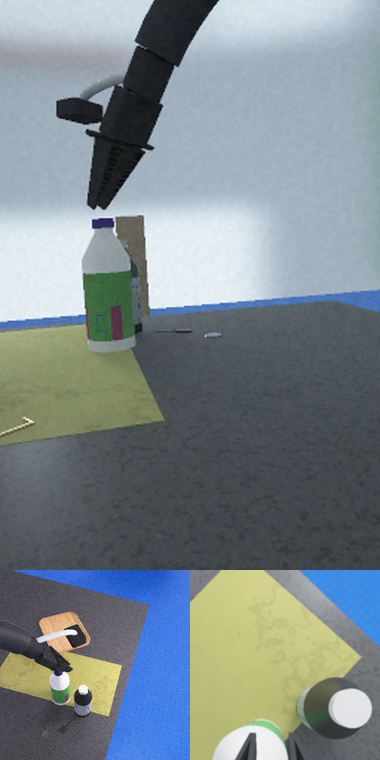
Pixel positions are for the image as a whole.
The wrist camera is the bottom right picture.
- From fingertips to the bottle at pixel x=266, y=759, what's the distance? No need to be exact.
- The gap from the gripper tips to the bottle at pixel x=266, y=759 is around 5 cm.
